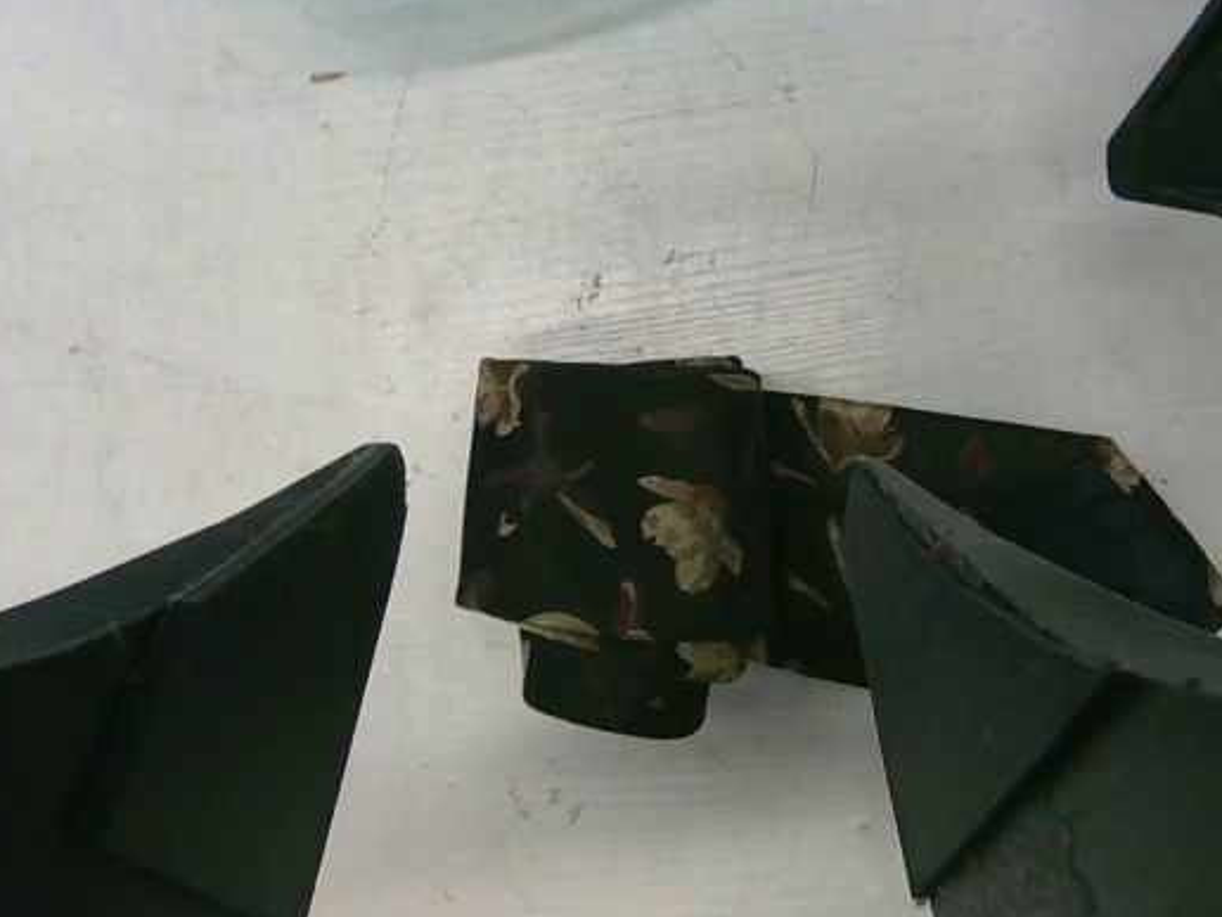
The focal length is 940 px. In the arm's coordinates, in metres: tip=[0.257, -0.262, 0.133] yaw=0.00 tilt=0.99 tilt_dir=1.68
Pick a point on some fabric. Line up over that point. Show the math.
Fabric: at (659, 503)
Spot straight below the gripper: (677, 469)
Gap right in the picture: about -0.005 m
Gap up in the picture: about -0.008 m
Picture right, in the arm's axes = (cos(yaw), sin(yaw)) = (cos(0.00), sin(0.00)) = (1.000, 0.000)
Picture up, in the arm's axes = (-sin(yaw), cos(yaw)) = (0.000, 1.000)
Move = gap right * picture right + gap up * picture up = -0.005 * (1.000, 0.000) + (-0.008) * (0.000, 1.000) = (-0.005, -0.008) m
Target = tip + move = (0.257, -0.262) + (-0.005, -0.008) = (0.252, -0.270) m
Distance to move = sqrt((-0.005)^2 + (-0.008)^2) = 0.009 m
Lined up already (within 0.02 m)? 0.009 < 0.02, so yes
